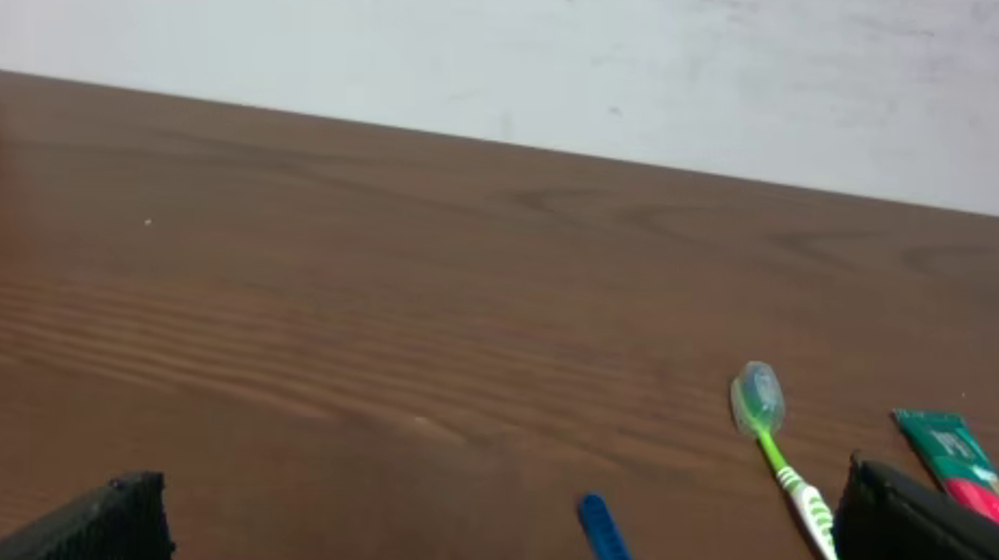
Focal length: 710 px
Operator: Which side would I find the toothbrush located at [755, 392] on relative to my fingers, left or right?
A) left B) right
Robot: B
Operator: To get my fingers lined up with the toothpaste, which way and how far do I move sideways?
A) right by 9 inches B) left by 9 inches
Robot: A
Operator: How much approach distance remains between the fingertips and the toothbrush located at [755, 392]?
A) 8 inches B) 85 inches C) 39 inches D) 18 inches
Robot: A
Operator: How far does the TCP still need to travel forward to reach the level of the toothpaste?
A) 8 inches B) 14 inches
Robot: A
